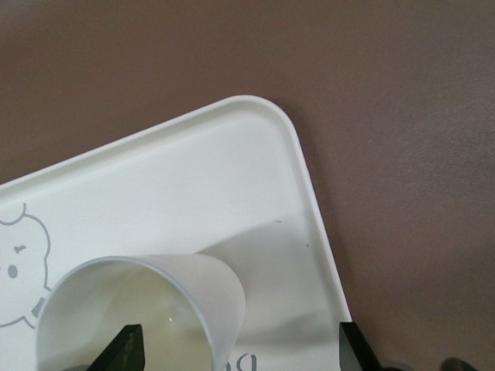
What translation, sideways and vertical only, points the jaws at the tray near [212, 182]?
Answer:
Move 2.0 cm to the left and 7.0 cm up.
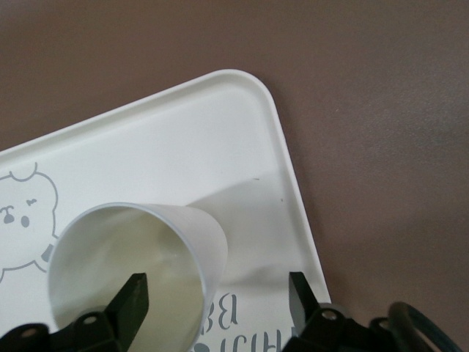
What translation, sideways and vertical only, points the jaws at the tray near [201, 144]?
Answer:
Move 1.4 cm to the left and 7.8 cm up.
